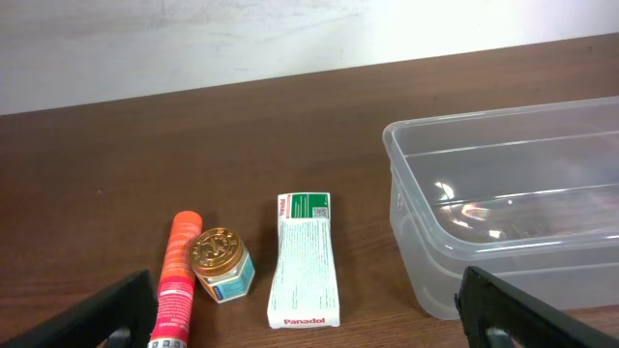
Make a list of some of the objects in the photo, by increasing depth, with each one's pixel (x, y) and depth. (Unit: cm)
- white Panadol box: [304, 294], 22.5 cm
- small glass jar: [220, 259], 23.3 cm
- red orange tube: [175, 289], 23.6 cm
- clear plastic container: [528, 197], 31.2 cm

